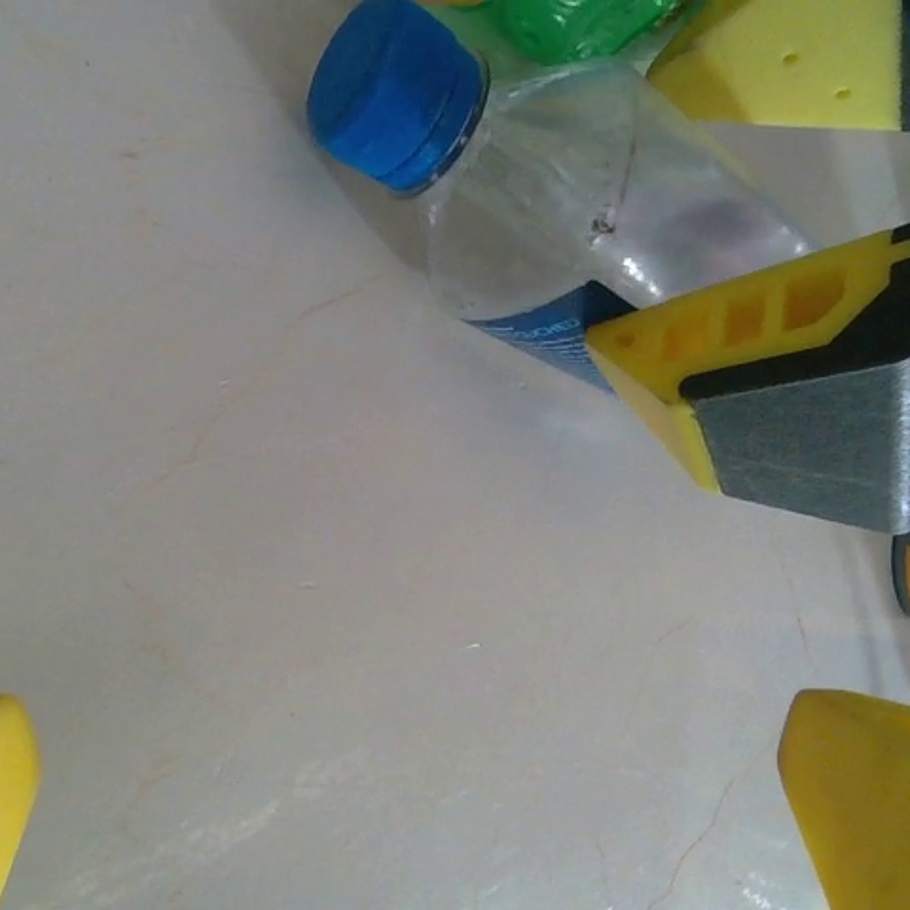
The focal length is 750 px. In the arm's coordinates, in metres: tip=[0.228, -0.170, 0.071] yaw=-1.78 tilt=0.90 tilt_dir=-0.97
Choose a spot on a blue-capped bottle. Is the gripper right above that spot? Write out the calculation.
Blue-capped bottle: at (564, 184)
Where the gripper would land: (203, 683)
Gap right in the image: about 0.045 m
Gap up in the image: about 0.091 m
Image right, in the arm's axes = (cos(yaw), sin(yaw)) = (cos(-1.78), sin(-1.78)) = (-0.208, -0.978)
Image up, in the arm's axes = (-sin(yaw), cos(yaw)) = (0.978, -0.208)
Move = gap right * image right + gap up * image up = 0.045 * (-0.208, -0.978) + 0.091 * (0.978, -0.208) = (0.080, -0.063) m
Target = tip + move = (0.228, -0.170) + (0.080, -0.063) = (0.308, -0.233) m
Distance to move = sqrt(0.080^2 + (-0.063)^2) = 0.102 m
Lined up (within 0.02 m)? 0.102 >= 0.02, so no
